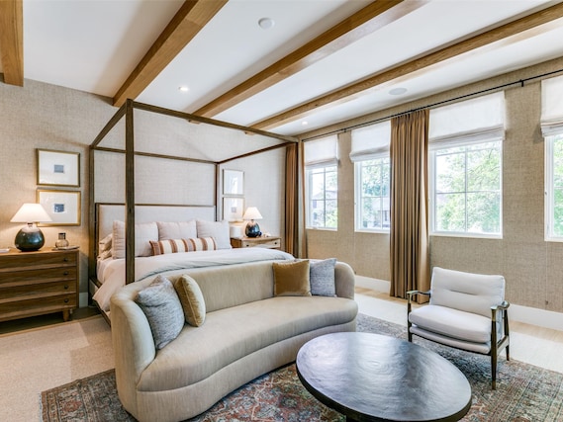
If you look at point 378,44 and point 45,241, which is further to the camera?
point 45,241

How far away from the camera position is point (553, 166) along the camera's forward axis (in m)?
3.46

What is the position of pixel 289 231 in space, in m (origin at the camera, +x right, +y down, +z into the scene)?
(0.16, 0.44, 6.24)

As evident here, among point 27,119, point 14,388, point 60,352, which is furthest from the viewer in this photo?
point 27,119

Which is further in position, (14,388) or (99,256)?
(99,256)

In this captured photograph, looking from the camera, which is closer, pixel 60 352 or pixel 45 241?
pixel 60 352

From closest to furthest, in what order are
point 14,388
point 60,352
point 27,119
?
point 14,388 < point 60,352 < point 27,119

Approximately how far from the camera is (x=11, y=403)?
1898 millimetres

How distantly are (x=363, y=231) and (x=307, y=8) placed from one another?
12.1 ft

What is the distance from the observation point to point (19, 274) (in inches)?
122

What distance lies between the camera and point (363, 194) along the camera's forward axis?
532cm

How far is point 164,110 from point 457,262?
4.13m

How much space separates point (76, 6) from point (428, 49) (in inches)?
128

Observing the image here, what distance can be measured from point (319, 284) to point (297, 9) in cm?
254

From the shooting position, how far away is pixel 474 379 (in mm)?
2345

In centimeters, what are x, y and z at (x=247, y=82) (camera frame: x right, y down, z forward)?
(-42, -160, 364)

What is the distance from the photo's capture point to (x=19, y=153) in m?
3.50

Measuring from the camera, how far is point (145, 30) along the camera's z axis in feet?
8.64

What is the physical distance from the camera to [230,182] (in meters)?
5.46

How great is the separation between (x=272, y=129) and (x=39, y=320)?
15.4ft

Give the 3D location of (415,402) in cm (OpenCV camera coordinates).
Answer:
(64, 92, 144)

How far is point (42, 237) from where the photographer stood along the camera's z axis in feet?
11.0

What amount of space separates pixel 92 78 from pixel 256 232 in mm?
3284
